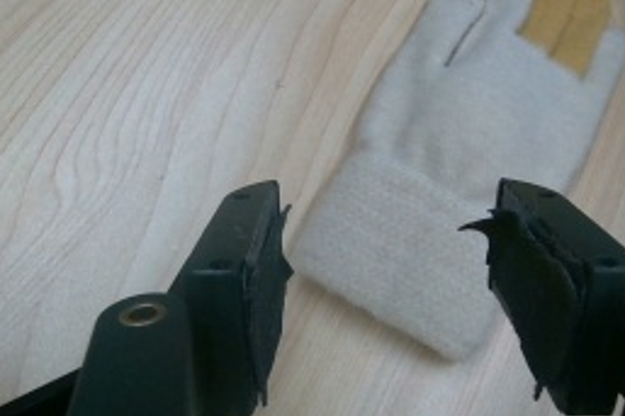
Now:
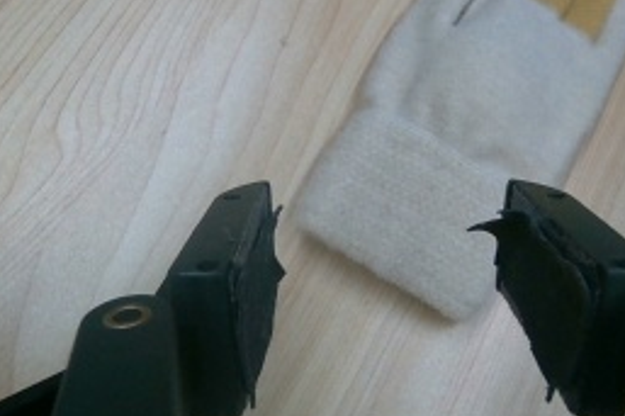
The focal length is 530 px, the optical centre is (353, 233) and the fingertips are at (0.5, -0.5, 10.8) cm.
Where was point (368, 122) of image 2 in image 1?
[363, 165]
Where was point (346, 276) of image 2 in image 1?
[345, 319]
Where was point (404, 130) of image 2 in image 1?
[399, 172]
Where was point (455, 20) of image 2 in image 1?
[447, 61]
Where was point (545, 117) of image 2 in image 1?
[537, 156]
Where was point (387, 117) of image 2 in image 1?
[382, 160]
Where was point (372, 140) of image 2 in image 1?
[368, 182]
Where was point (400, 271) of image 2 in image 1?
[398, 314]
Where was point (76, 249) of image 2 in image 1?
[76, 298]
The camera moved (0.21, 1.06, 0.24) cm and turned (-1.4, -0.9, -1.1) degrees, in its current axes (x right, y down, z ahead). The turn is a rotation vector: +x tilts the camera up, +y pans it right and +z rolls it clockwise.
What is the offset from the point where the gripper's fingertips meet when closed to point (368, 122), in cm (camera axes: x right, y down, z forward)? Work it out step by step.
In image 1: (363, 165)
Lens distortion: small
Without the rotation = (363, 165) rotated by (1.4, 0.9, 1.1) degrees = (373, 152)
Disparity in y = 152 - 122 = 30 px
Pixels from centre = 152 - 233 = -81 px
Depth = (focal length * move down - pixels from centre * move ahead) / disparity = (530 * 1.06 - (-81) * 0.24) / 30 = (561.8 - (-19.44)) / 30 = 581.24 / 30 = 19.4 cm
Right of the camera = (x - centre x) * depth / focal length = (368 - 353) * 19.4 / 530 = 0.5 cm
Down from the camera = (y - centre y) * depth / focal length = (122 - 233) * 19.4 / 530 = -4.1 cm
From the fingertips = (right, down, depth) - fingertips = (0.5, -4.1, 19.4) - (0.5, -0.5, 10.8) = (0.0, -3.6, 8.6) cm
Between the fingers? no
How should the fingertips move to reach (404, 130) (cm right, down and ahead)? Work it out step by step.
In image 1: (399, 172)
Lens distortion: small
Without the rotation = (399, 172) rotated by (1.4, 0.9, 1.1) degrees = (409, 160)
Disparity in y = 160 - 130 = 30 px
Pixels from centre = 160 - 233 = -73 px
Depth = (focal length * move down - pixels from centre * move ahead) / disparity = (530 * 1.06 - (-73) * 0.24) / 30 = (561.8 - (-17.52)) / 30 = 579.32 / 30 = 19.3 cm
Right of the camera = (x - centre x) * depth / focal length = (404 - 353) * 19.3 / 530 = 1.9 cm
Down from the camera = (y - centre y) * depth / focal length = (130 - 233) * 19.3 / 530 = -3.8 cm
From the fingertips = (right, down, depth) - fingertips = (1.9, -3.8, 19.3) - (0.5, -0.5, 10.8) = (1.4, -3.3, 8.5) cm
Between the fingers? no
